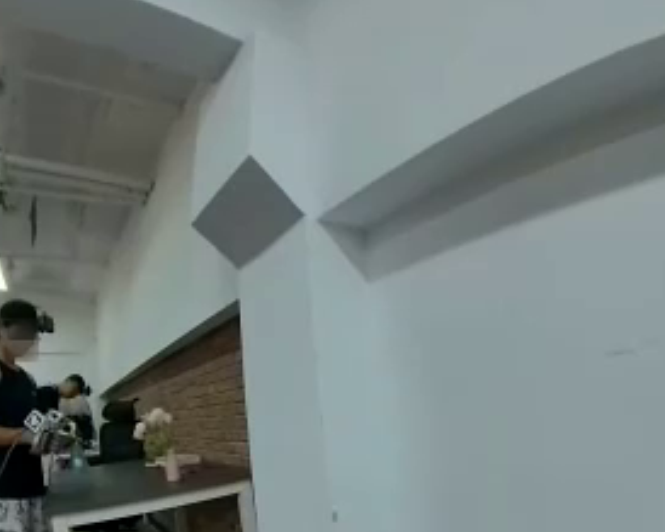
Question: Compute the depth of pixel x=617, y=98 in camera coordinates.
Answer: From the viewpoint of this photo, pixel x=617, y=98 is 21.7in away.

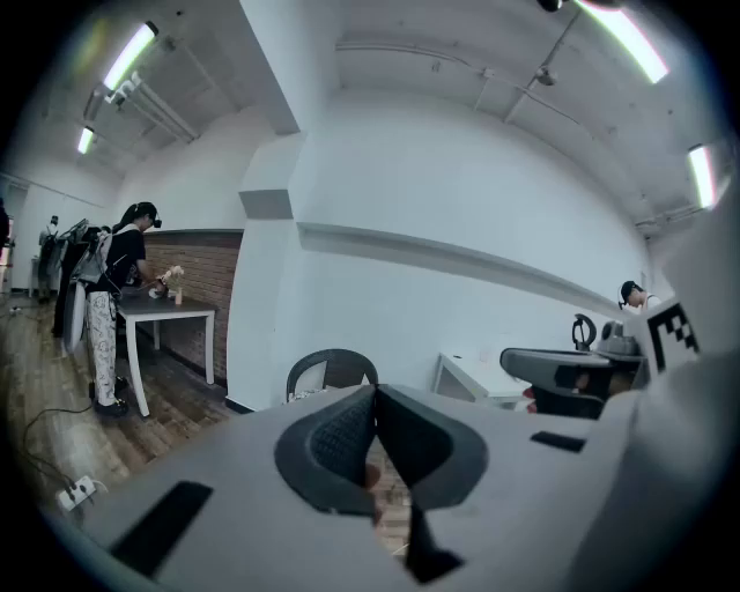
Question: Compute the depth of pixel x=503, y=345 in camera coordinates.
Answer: From the viewpoint of this photo, pixel x=503, y=345 is 45.6in away.

